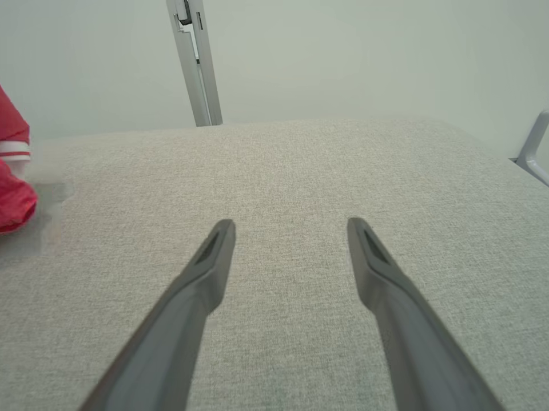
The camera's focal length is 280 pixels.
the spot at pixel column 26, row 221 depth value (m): 0.262
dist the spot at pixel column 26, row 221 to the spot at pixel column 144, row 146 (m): 0.163
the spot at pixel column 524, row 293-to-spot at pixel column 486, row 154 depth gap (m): 0.164
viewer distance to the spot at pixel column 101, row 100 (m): 0.723
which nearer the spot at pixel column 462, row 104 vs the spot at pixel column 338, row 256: spot at pixel column 338, row 256
